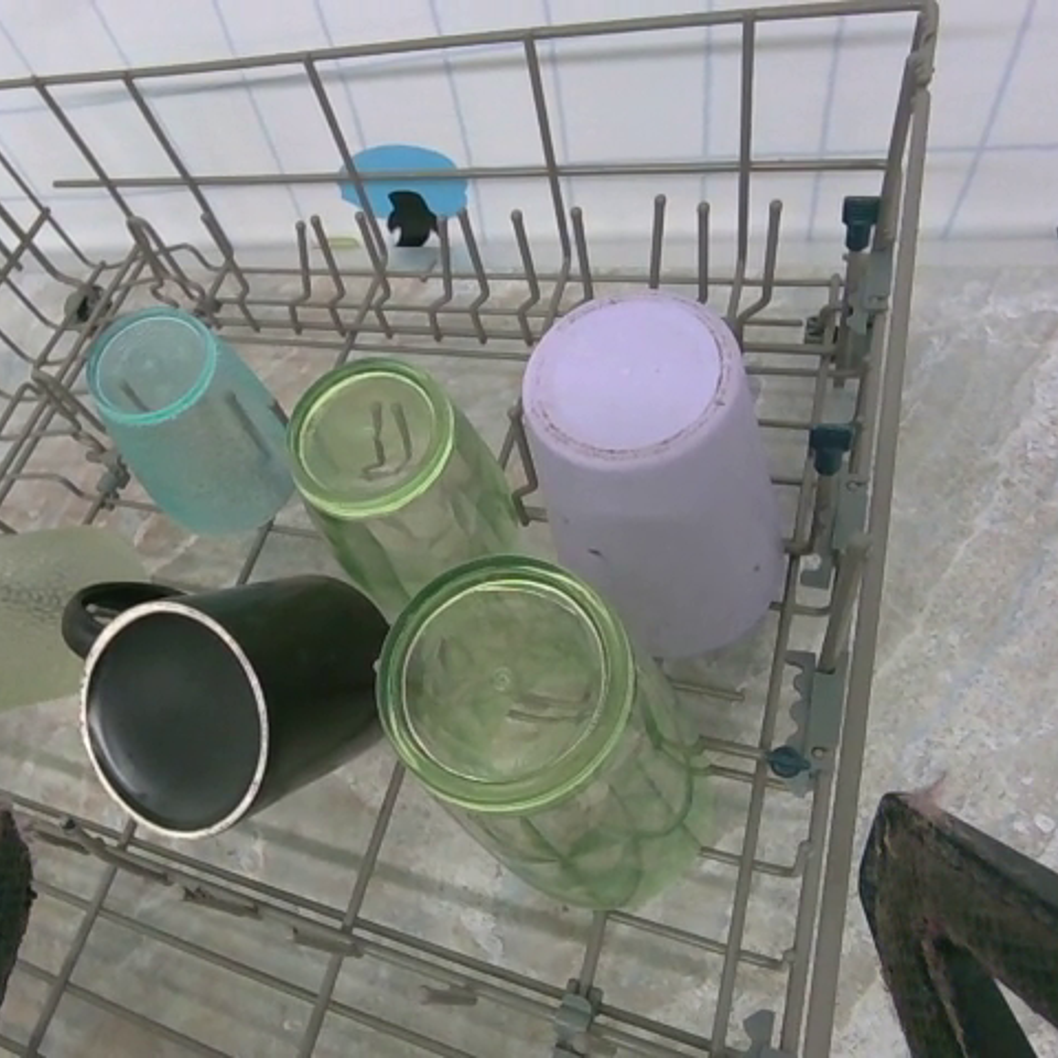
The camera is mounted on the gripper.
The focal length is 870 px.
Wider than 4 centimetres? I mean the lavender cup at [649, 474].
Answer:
yes
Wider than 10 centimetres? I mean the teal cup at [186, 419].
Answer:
no
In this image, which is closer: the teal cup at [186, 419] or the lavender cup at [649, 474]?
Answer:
I'd say the lavender cup.
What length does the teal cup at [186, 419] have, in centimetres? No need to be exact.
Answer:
About 11 centimetres.
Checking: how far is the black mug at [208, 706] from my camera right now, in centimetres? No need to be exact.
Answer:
28 centimetres or so.
